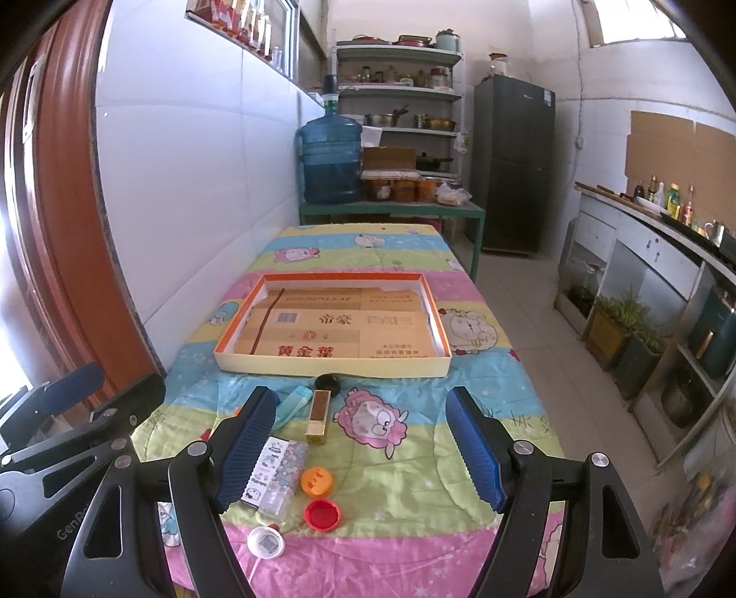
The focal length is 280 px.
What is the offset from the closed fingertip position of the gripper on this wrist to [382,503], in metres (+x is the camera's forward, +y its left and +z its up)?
(0.082, -0.016, -0.130)

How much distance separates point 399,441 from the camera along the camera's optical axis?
10.51 inches

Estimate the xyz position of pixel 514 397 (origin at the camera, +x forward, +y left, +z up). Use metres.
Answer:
(0.304, -0.189, -0.103)

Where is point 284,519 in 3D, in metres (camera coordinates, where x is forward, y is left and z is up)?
(0.194, 0.068, -0.178)

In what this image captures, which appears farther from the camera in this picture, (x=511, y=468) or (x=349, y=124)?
(x=349, y=124)

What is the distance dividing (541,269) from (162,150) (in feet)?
7.682

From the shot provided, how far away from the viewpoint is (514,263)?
197.2 centimetres

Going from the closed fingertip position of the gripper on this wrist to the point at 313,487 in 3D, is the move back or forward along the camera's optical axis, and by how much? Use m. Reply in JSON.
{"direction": "forward", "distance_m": 0.085}

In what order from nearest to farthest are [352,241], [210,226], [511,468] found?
[511,468], [210,226], [352,241]

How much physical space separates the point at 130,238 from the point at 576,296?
5.982ft

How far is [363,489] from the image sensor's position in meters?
0.223

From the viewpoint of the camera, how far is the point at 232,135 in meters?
0.492

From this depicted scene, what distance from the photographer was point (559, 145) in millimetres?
1618

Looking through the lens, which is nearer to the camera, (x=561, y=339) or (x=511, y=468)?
(x=511, y=468)

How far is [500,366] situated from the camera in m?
0.352

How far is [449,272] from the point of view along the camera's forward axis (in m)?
0.598

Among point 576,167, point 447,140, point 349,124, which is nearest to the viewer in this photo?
point 349,124

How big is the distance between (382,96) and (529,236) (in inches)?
66.68

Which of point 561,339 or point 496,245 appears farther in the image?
point 496,245

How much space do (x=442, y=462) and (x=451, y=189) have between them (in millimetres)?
1170

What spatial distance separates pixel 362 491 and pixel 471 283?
1.528 ft

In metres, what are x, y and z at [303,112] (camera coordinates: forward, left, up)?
(1.046, 0.270, 0.934)

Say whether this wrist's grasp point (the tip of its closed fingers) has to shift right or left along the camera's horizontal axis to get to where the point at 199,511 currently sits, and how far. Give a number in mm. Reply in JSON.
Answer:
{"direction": "left", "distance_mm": 40}

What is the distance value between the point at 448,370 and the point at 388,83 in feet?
7.699

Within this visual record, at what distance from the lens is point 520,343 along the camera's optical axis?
3.916ft

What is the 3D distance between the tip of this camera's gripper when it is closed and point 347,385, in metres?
0.207

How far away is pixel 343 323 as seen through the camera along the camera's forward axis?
0.425 m
